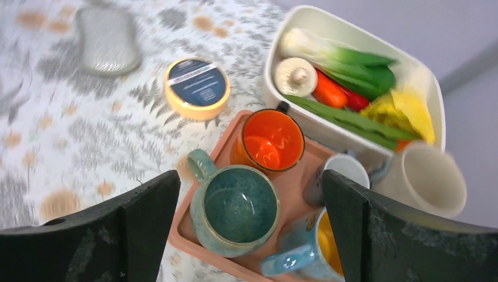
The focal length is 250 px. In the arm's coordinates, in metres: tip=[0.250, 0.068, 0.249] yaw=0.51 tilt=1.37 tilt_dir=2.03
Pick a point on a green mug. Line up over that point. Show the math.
Green mug: at (238, 208)
Going straight down, the gripper lands at: (208, 234)
Offset right in the picture ≈ 0.037 m
Offset up in the picture ≈ 0.035 m
Picture right, in the arm's axes = (cos(yaw), sin(yaw)) = (cos(0.51), sin(0.51)) = (0.873, 0.488)
Picture up, in the arm's axes = (-sin(yaw), cos(yaw)) = (-0.488, 0.873)
Move = offset right * picture right + offset up * picture up = 0.037 * (0.873, 0.488) + 0.035 * (-0.488, 0.873) = (0.015, 0.049) m
New position = tip + move = (0.250, 0.068) + (0.015, 0.049) = (0.265, 0.117) m
Distance to move = sqrt(0.015^2 + 0.049^2) = 0.051 m
Already lined up (within 0.02 m)? 0.051 >= 0.02, so no
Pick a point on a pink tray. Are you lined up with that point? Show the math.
Pink tray: at (302, 176)
Going straight down, the gripper lands at: (208, 234)
Offset right in the picture ≈ 0.145 m
Offset up in the picture ≈ 0.094 m
Picture right, in the arm's axes = (cos(yaw), sin(yaw)) = (cos(0.51), sin(0.51)) = (0.873, 0.488)
Picture up, in the arm's axes = (-sin(yaw), cos(yaw)) = (-0.488, 0.873)
Move = offset right * picture right + offset up * picture up = 0.145 * (0.873, 0.488) + 0.094 * (-0.488, 0.873) = (0.081, 0.153) m
New position = tip + move = (0.250, 0.068) + (0.081, 0.153) = (0.331, 0.221) m
Distance to move = sqrt(0.081^2 + 0.153^2) = 0.173 m
Lined up (within 0.02 m)? 0.173 >= 0.02, so no
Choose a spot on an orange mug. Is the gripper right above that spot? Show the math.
Orange mug: at (271, 140)
Going straight down, the gripper lands at: (208, 234)
Offset right in the picture ≈ 0.082 m
Offset up in the picture ≈ 0.138 m
Picture right, in the arm's axes = (cos(yaw), sin(yaw)) = (cos(0.51), sin(0.51)) = (0.873, 0.488)
Picture up, in the arm's axes = (-sin(yaw), cos(yaw)) = (-0.488, 0.873)
Move = offset right * picture right + offset up * picture up = 0.082 * (0.873, 0.488) + 0.138 * (-0.488, 0.873) = (0.004, 0.160) m
New position = tip + move = (0.250, 0.068) + (0.004, 0.160) = (0.254, 0.228) m
Distance to move = sqrt(0.004^2 + 0.160^2) = 0.160 m
Lined up (within 0.02 m)? 0.160 >= 0.02, so no
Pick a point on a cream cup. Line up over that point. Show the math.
Cream cup: at (426, 179)
Going straight down, the gripper lands at: (208, 234)
Offset right in the picture ≈ 0.272 m
Offset up in the picture ≈ 0.063 m
Picture right, in the arm's axes = (cos(yaw), sin(yaw)) = (cos(0.51), sin(0.51)) = (0.873, 0.488)
Picture up, in the arm's axes = (-sin(yaw), cos(yaw)) = (-0.488, 0.873)
Move = offset right * picture right + offset up * picture up = 0.272 * (0.873, 0.488) + 0.063 * (-0.488, 0.873) = (0.207, 0.188) m
New position = tip + move = (0.250, 0.068) + (0.207, 0.188) = (0.457, 0.256) m
Distance to move = sqrt(0.207^2 + 0.188^2) = 0.280 m
Already lined up (within 0.02 m)? 0.280 >= 0.02, so no
